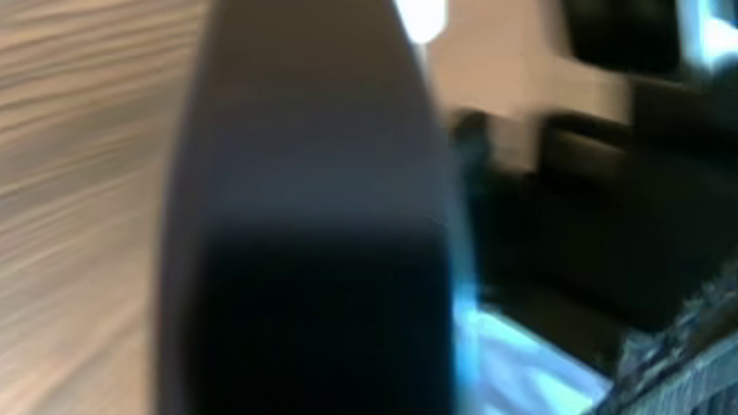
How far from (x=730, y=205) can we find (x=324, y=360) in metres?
0.17

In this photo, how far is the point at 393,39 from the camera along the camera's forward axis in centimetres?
6.1

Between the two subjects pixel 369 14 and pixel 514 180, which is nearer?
pixel 369 14

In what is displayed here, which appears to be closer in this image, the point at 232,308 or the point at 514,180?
the point at 232,308

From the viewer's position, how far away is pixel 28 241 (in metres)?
0.32

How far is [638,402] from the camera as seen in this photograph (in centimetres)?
14.2

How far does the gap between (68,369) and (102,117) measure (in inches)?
5.00

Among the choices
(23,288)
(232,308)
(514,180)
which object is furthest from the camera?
(23,288)

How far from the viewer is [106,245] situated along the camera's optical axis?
36.2 cm

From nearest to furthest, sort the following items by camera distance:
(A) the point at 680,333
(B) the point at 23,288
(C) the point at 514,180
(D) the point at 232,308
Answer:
(D) the point at 232,308 < (A) the point at 680,333 < (C) the point at 514,180 < (B) the point at 23,288

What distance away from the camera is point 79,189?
0.34 m

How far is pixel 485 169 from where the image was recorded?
0.23 meters

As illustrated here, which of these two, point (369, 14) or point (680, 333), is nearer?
point (369, 14)

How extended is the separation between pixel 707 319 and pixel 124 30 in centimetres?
28.9

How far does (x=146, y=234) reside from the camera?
383 mm

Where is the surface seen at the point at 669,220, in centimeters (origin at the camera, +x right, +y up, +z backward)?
(8.0, -0.3, -20.2)

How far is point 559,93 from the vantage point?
37.86 inches

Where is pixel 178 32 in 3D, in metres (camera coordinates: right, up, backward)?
(-0.101, 0.092, -0.372)

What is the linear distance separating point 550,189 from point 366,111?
0.19 metres

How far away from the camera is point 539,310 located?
0.23m

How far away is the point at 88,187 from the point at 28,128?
46mm

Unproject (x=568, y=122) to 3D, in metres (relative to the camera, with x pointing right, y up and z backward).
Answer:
(0.062, 0.027, -0.234)

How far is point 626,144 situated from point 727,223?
37 millimetres
